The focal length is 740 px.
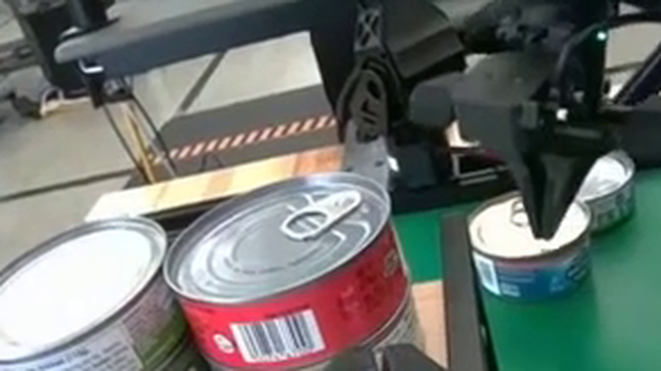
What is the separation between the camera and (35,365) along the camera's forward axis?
246mm

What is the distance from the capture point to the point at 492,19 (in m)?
0.46

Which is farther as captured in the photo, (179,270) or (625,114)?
(625,114)

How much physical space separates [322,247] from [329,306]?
0.075 ft

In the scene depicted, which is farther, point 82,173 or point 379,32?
point 82,173

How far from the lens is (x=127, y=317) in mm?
253

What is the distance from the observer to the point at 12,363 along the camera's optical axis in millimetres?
248

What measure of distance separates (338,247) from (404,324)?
1.58 inches

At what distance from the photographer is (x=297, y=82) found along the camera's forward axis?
3.47 meters

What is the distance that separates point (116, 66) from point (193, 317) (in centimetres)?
83.2

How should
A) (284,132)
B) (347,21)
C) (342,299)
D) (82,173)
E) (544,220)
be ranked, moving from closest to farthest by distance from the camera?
(342,299)
(544,220)
(347,21)
(284,132)
(82,173)

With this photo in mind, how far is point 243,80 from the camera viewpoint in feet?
12.19

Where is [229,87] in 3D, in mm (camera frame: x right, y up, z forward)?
(-503, 484, 3688)

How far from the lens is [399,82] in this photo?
0.60 meters

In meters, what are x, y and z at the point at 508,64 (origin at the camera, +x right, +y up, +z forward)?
(0.100, 0.068, 0.425)

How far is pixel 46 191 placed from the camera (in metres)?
3.29

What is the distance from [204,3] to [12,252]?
2.21 metres

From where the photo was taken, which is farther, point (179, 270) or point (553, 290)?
point (553, 290)

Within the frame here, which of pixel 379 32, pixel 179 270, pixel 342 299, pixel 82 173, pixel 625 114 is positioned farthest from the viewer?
pixel 82 173

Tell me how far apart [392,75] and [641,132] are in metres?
0.23

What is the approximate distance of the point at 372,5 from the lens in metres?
0.60

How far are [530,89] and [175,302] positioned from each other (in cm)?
22.9

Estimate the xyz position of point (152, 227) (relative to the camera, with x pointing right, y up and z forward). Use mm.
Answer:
(-72, -17, 297)
